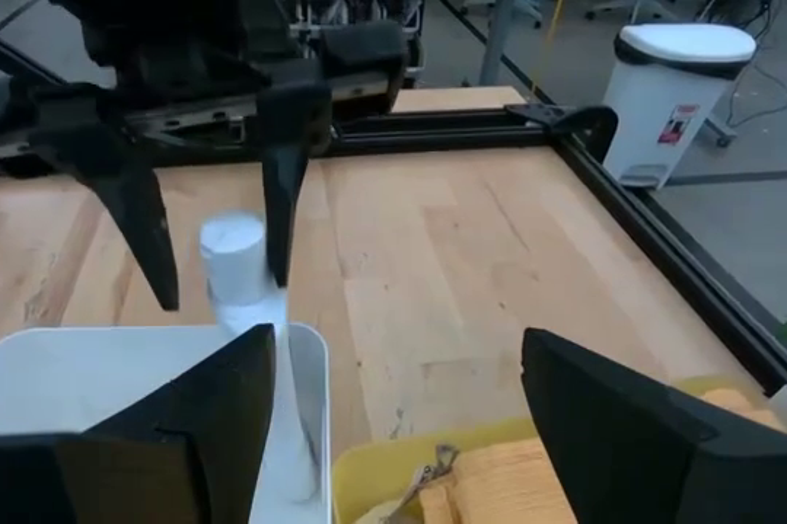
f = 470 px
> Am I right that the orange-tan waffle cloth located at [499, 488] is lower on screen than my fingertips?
yes
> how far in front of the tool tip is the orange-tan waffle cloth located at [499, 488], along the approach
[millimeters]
74
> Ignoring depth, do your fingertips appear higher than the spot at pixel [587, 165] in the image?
no
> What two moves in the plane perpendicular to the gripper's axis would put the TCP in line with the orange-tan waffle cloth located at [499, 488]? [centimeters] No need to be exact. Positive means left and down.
(-6, 12)
